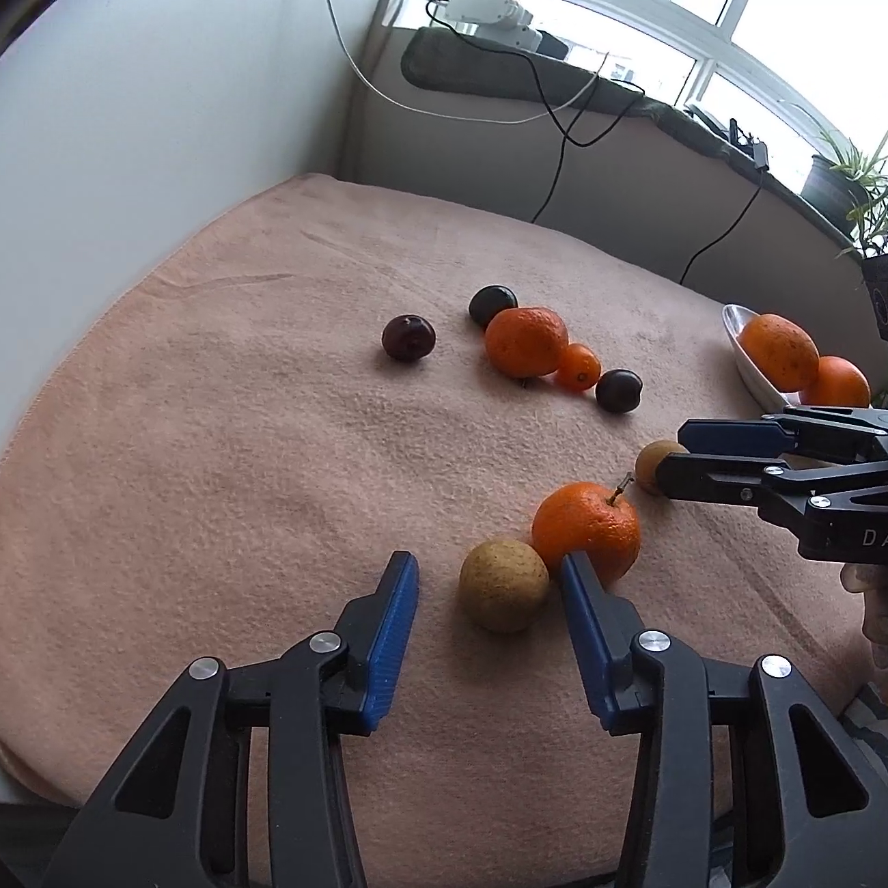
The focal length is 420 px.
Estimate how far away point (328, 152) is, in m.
0.371
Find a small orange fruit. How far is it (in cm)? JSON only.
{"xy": [526, 340], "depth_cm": 18.7}
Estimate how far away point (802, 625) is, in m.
0.153
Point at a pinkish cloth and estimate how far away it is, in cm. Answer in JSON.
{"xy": [223, 470], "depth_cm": 12.4}
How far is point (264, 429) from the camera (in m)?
0.140
